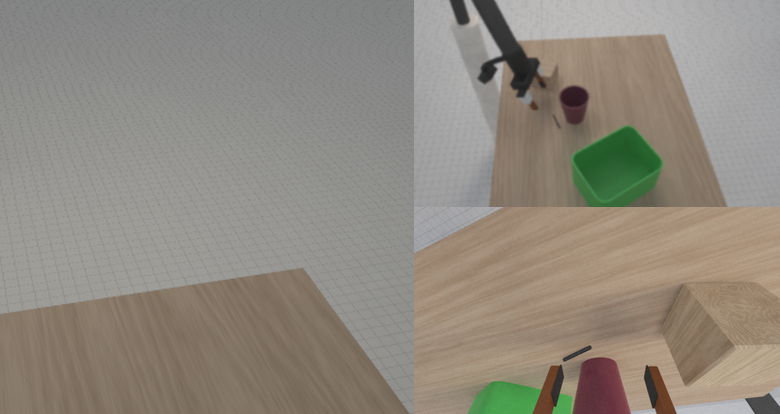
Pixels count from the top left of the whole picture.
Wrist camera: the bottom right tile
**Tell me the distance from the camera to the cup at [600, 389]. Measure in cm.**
16.3

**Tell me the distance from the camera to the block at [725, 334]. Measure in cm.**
8.0

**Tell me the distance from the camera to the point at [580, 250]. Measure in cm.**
9.6

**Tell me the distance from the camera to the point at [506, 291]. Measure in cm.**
11.7

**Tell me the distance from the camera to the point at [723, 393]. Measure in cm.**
33.4

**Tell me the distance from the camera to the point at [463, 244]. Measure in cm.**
9.1

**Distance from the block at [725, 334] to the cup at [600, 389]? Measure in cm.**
13.0

